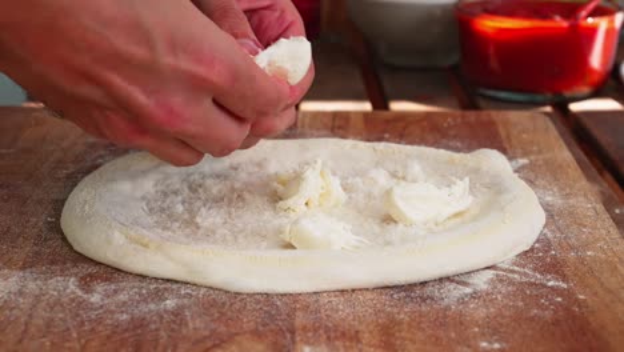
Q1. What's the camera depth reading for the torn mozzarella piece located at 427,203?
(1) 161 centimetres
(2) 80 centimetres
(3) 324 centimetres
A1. (2) 80 centimetres

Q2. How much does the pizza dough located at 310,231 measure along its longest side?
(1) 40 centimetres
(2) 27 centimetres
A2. (2) 27 centimetres

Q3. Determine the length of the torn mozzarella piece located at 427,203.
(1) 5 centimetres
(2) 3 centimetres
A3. (1) 5 centimetres

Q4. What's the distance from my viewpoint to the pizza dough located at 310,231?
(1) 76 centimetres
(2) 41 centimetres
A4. (1) 76 centimetres

